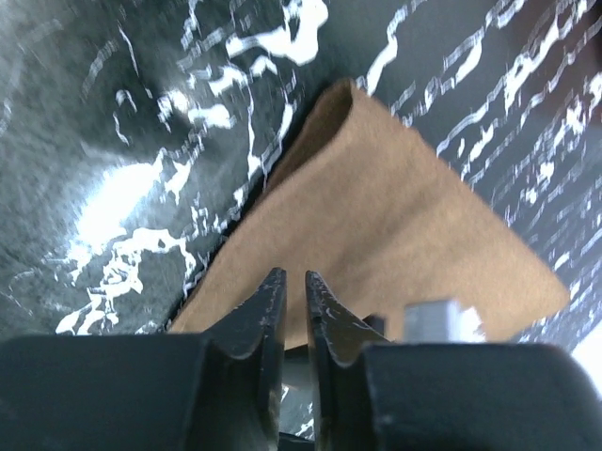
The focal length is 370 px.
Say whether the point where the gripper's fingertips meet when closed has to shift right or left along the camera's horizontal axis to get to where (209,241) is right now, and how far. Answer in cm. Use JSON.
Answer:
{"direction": "left", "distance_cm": 5.5}

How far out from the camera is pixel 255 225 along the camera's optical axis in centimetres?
22.9

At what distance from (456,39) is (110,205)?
0.755 feet

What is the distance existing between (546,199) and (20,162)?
44.6 centimetres

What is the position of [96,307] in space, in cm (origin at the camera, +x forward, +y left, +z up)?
(21.1, 11.9, -4.6)

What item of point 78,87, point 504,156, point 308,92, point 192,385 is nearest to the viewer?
point 192,385

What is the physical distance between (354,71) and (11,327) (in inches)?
9.27

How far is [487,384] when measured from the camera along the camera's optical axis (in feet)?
0.103

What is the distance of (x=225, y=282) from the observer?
0.240 meters

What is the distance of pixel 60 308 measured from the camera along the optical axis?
0.659ft

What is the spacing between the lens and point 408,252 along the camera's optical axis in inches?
11.01

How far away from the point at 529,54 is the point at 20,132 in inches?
12.72

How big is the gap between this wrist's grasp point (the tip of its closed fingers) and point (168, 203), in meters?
0.093

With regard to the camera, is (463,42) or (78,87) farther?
(463,42)

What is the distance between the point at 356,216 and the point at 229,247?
0.091 meters

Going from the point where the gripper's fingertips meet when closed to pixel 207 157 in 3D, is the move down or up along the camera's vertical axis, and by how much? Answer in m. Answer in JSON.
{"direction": "up", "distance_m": 0.058}

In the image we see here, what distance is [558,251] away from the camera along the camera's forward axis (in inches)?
18.38

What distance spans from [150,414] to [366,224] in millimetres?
241

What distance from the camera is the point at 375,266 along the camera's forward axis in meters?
0.283

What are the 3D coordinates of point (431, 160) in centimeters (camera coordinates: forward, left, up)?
(26.1, -9.2, 4.9)

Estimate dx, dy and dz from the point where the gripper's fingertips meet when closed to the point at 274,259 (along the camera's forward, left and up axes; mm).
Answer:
(98, 17, -1)

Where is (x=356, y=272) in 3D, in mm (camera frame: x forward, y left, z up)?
(283, -42, -33)

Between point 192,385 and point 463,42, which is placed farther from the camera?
point 463,42

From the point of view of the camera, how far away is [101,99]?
0.530 feet

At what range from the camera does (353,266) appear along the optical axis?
0.280 metres

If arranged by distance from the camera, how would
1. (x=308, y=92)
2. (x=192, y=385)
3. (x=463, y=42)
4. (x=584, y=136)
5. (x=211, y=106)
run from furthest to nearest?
(x=584, y=136)
(x=463, y=42)
(x=308, y=92)
(x=211, y=106)
(x=192, y=385)
